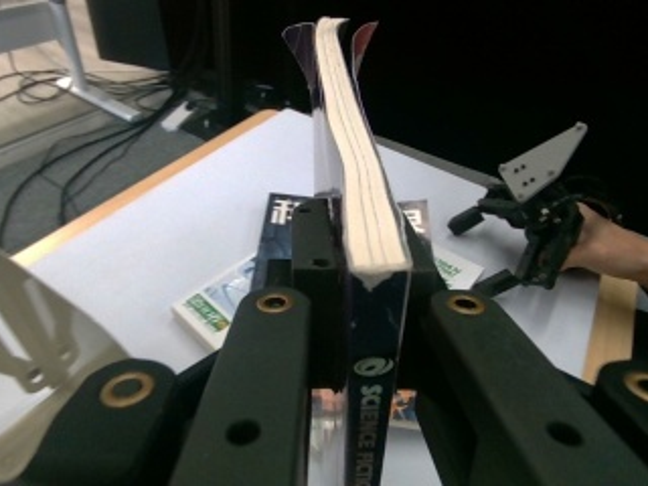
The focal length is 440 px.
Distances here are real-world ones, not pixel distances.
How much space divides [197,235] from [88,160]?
1.406 meters

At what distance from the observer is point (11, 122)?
1.759 m

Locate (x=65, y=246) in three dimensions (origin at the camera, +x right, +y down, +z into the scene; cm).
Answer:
(-27.3, 0.3, 45.7)

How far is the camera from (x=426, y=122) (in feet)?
3.651

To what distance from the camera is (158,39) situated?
1.789m

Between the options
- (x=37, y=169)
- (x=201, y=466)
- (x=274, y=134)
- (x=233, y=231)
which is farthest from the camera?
(x=37, y=169)

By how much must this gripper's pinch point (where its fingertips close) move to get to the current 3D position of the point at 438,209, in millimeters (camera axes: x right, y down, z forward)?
(140, -45, 459)

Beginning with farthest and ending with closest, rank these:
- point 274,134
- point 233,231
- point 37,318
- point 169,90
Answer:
point 169,90 → point 274,134 → point 233,231 → point 37,318

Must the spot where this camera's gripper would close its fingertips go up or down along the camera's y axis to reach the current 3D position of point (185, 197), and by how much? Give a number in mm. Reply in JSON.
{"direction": "up", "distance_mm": 58}

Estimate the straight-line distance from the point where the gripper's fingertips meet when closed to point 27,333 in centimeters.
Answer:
28.3

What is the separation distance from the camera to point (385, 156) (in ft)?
2.122

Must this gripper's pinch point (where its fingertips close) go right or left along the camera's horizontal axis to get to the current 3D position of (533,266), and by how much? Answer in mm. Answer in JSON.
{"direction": "right", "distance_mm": 201}

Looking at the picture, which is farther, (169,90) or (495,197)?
(169,90)

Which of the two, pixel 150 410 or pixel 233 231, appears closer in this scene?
pixel 150 410

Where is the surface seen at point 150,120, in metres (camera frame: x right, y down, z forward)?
(-0.747, -0.529, 1.874)

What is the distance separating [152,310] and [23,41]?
1.847 metres

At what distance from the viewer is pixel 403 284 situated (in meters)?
0.068

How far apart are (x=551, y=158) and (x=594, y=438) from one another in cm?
41.4

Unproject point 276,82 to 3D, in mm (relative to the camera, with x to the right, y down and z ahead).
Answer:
(-196, -666, 1808)

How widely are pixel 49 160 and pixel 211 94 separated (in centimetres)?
75.9

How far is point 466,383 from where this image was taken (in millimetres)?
61

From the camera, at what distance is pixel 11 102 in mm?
1873

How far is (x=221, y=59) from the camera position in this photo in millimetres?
1673

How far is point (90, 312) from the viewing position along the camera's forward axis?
0.403m

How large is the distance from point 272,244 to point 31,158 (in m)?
1.579

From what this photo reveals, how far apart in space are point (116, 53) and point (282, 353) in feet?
7.616

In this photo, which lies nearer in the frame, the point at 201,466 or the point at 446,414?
the point at 201,466
